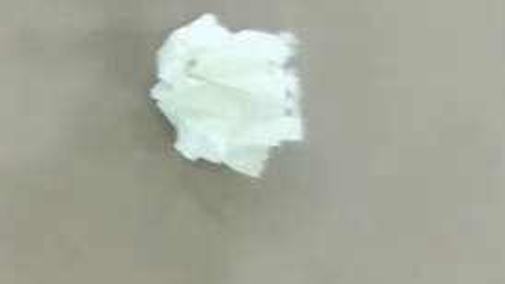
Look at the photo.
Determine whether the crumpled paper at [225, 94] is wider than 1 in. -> Yes.
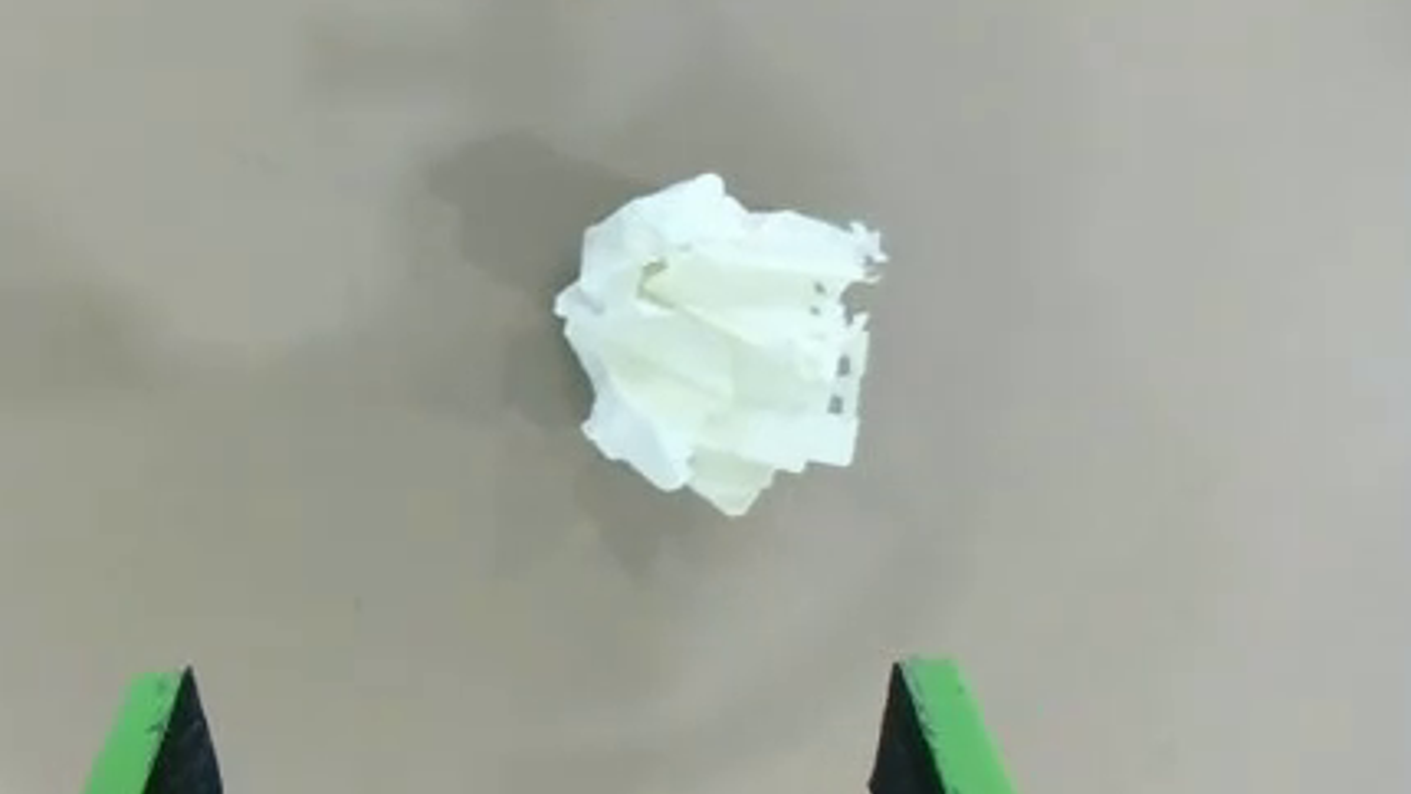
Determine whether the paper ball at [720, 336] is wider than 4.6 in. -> No.
